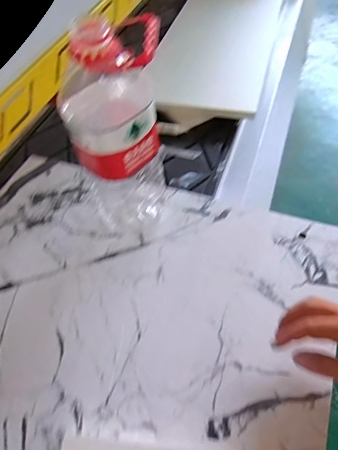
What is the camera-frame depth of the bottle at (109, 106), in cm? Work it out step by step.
Edges: (105, 17), (105, 179)
True size across the line of sight ≈ 22.0 cm
Size in the image = 179 - 17 = 162 px
Focal length ≈ 350 px
Depth = focal length * true size / size in the image = 350 * 22.0 / 162 = 47.5 cm
